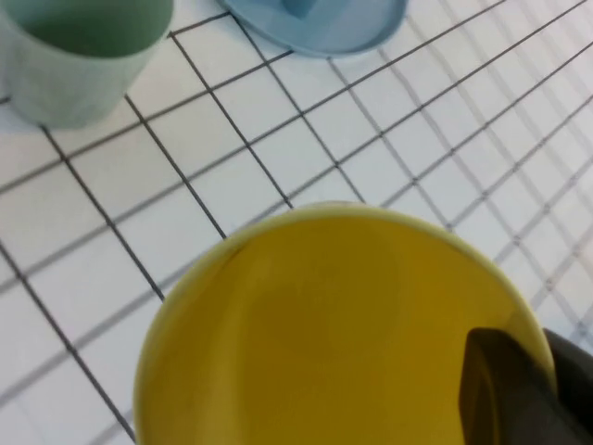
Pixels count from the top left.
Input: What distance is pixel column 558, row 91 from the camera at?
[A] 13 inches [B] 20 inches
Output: B
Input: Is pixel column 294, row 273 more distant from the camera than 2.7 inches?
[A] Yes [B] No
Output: A
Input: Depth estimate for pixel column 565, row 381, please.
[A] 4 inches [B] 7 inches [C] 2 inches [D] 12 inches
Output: A
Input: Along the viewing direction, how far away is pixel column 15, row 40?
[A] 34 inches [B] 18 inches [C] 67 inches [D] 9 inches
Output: D
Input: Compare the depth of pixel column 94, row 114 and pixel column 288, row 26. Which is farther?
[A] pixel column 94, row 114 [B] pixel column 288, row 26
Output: B
